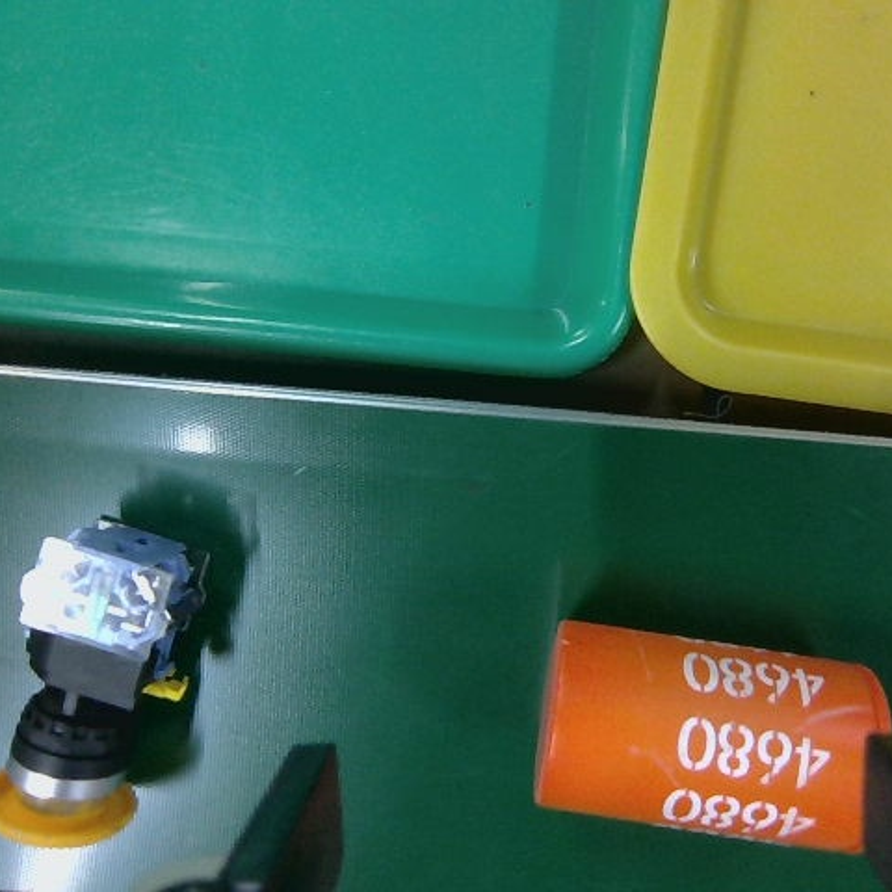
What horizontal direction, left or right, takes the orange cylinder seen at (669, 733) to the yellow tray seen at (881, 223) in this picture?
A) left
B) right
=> B
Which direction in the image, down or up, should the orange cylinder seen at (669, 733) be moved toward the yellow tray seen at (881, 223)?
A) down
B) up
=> B
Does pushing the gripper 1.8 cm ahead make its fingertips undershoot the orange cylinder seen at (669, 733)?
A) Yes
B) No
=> A
